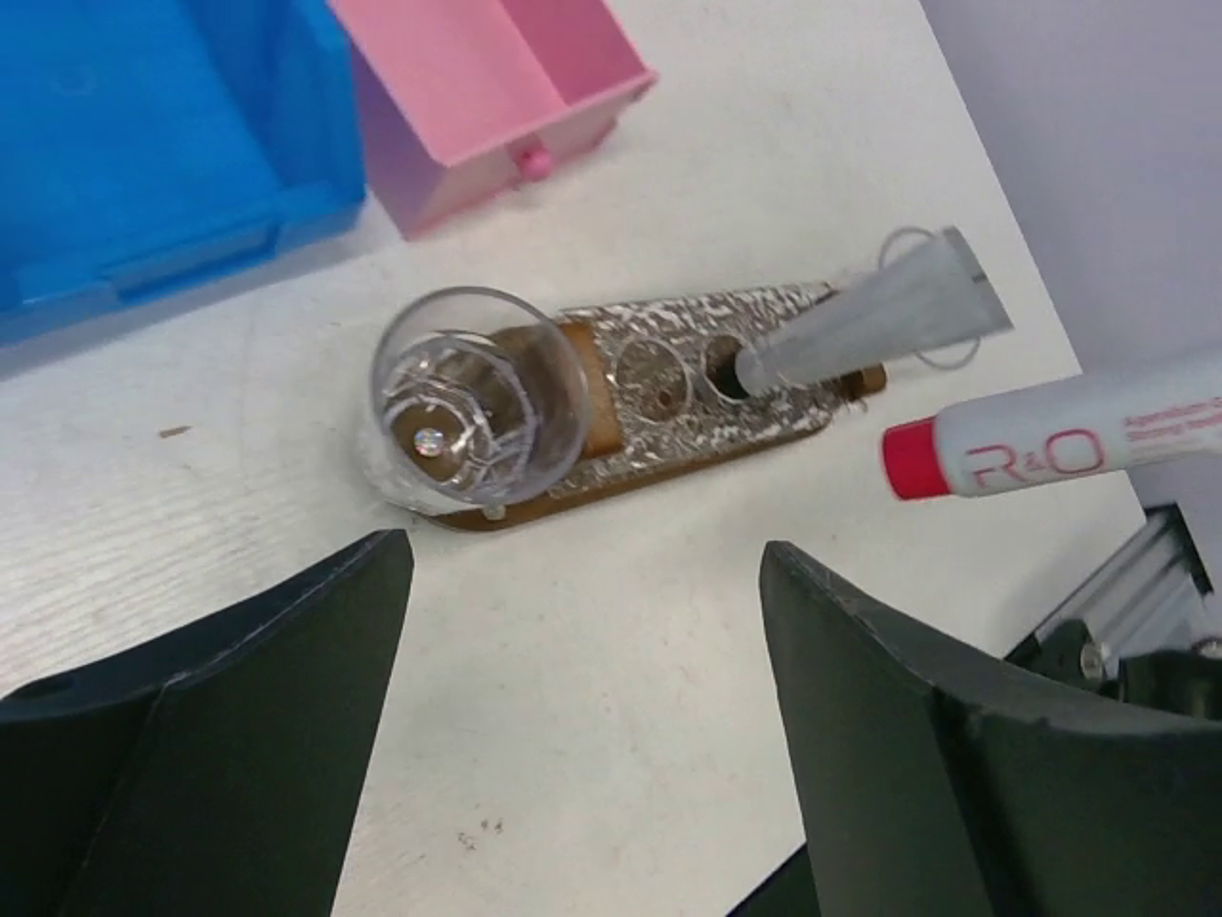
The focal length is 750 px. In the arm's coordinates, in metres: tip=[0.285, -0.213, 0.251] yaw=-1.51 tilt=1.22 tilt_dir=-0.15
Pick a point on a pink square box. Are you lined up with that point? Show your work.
Pink square box: pixel (499, 79)
Where the gripper would land if lowered straight down: (359, 623)
Error right in the picture ≈ 0.045 m
Error up in the picture ≈ 0.317 m
Picture right, in the arm's axes = (cos(yaw), sin(yaw)) = (cos(-1.51), sin(-1.51)) = (0.061, -0.998)
Picture up, in the arm's axes = (-sin(yaw), cos(yaw)) = (0.998, 0.061)
Move = error right * picture right + error up * picture up = 0.045 * (0.061, -0.998) + 0.317 * (0.998, 0.061) = (0.319, -0.026) m
Goal = tip + move = (0.285, -0.213) + (0.319, -0.026) = (0.604, -0.239) m
Length of the move = sqrt(0.319^2 + (-0.026)^2) = 0.320 m
Lined up (within 0.02 m)? 0.320 >= 0.02, so no
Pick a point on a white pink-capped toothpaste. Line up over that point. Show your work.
White pink-capped toothpaste: pixel (1032, 447)
Where the gripper would land if lowered straight down: (359, 623)
Error right in the picture ≈ 0.144 m
Error up in the picture ≈ 0.043 m
Picture right, in the arm's axes = (cos(yaw), sin(yaw)) = (cos(-1.51), sin(-1.51)) = (0.061, -0.998)
Picture up, in the arm's axes = (-sin(yaw), cos(yaw)) = (0.998, 0.061)
Move = error right * picture right + error up * picture up = 0.144 * (0.061, -0.998) + 0.043 * (0.998, 0.061) = (0.052, -0.141) m
Goal = tip + move = (0.285, -0.213) + (0.052, -0.141) = (0.337, -0.354) m
Length of the move = sqrt(0.052^2 + (-0.141)^2) = 0.150 m
Already lined up (within 0.02 m)? 0.150 >= 0.02, so no
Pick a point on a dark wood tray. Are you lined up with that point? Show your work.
Dark wood tray: pixel (661, 447)
Where the gripper would land if lowered straight down: (359, 623)
Error right in the picture ≈ 0.106 m
Error up in the picture ≈ 0.077 m
Picture right, in the arm's axes = (cos(yaw), sin(yaw)) = (cos(-1.51), sin(-1.51)) = (0.061, -0.998)
Picture up, in the arm's axes = (-sin(yaw), cos(yaw)) = (0.998, 0.061)
Move = error right * picture right + error up * picture up = 0.106 * (0.061, -0.998) + 0.077 * (0.998, 0.061) = (0.083, -0.101) m
Goal = tip + move = (0.285, -0.213) + (0.083, -0.101) = (0.368, -0.314) m
Length of the move = sqrt(0.083^2 + (-0.101)^2) = 0.131 m
Lined up (within 0.02 m)? 0.131 >= 0.02, so no
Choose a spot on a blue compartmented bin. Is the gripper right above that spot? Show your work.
Blue compartmented bin: pixel (151, 132)
Where the gripper would land if lowered straight down: (359, 623)
Error right in the picture ≈ -0.119 m
Error up in the picture ≈ 0.218 m
Picture right, in the arm's axes = (cos(yaw), sin(yaw)) = (cos(-1.51), sin(-1.51)) = (0.061, -0.998)
Picture up, in the arm's axes = (-sin(yaw), cos(yaw)) = (0.998, 0.061)
Move = error right * picture right + error up * picture up = -0.119 * (0.061, -0.998) + 0.218 * (0.998, 0.061) = (0.210, 0.132) m
Goal = tip + move = (0.285, -0.213) + (0.210, 0.132) = (0.495, -0.081) m
Length of the move = sqrt(0.210^2 + 0.132^2) = 0.248 m
Lined up (within 0.02 m)? 0.248 >= 0.02, so no
